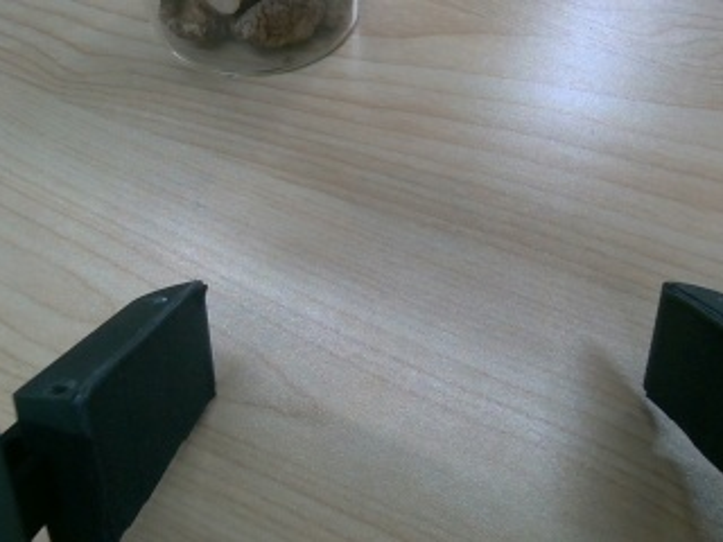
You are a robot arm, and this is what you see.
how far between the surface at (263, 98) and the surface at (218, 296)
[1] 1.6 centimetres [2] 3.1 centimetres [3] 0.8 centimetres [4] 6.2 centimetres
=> 4
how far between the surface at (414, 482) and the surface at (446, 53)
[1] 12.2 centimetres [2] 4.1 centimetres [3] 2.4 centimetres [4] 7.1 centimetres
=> 1
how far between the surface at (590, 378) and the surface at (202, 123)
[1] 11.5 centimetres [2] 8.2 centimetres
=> 1
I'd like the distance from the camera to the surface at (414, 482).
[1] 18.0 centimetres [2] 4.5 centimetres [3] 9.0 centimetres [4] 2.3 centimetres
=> 3
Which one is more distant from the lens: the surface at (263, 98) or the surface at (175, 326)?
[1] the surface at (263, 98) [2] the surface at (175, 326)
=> 1
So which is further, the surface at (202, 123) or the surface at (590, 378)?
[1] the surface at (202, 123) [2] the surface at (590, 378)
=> 1
